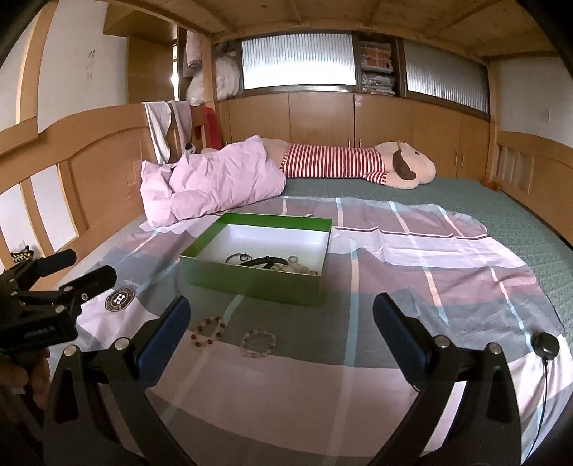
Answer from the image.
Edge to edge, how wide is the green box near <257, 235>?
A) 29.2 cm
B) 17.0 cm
A

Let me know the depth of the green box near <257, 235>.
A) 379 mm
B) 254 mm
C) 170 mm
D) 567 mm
D

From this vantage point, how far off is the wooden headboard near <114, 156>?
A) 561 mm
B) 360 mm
A

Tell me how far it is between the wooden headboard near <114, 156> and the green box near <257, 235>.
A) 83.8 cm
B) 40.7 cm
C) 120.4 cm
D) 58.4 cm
D

